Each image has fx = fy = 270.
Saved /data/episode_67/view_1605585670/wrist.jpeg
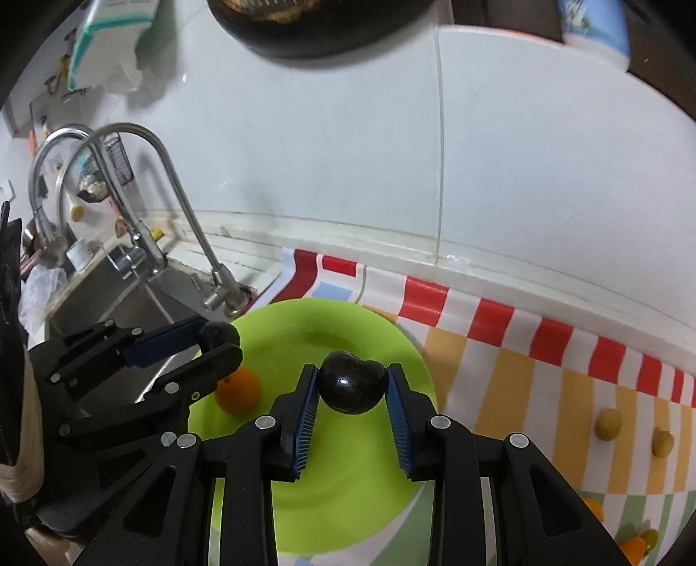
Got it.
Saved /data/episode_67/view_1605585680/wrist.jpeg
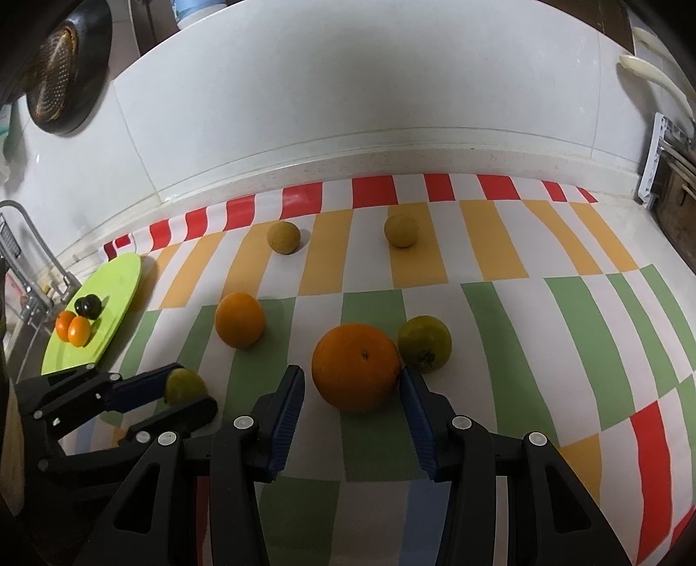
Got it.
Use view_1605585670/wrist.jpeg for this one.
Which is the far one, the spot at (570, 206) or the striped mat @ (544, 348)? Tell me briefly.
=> The striped mat @ (544, 348), I'd say.
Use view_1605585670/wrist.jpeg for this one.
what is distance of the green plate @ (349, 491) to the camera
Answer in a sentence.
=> The camera is 14.3cm from the green plate @ (349, 491).
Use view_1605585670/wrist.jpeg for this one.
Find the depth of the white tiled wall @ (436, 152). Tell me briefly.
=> Estimated at 17.5cm.
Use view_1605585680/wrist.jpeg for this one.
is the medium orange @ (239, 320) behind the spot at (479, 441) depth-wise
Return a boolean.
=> True
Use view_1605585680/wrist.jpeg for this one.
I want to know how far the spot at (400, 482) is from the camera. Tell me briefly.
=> 9.8cm from the camera.
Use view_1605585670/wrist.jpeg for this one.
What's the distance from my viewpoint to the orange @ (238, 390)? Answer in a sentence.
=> That's 17.9cm.
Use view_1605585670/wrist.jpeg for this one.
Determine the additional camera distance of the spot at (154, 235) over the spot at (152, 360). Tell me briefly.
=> 36.3cm more distance.
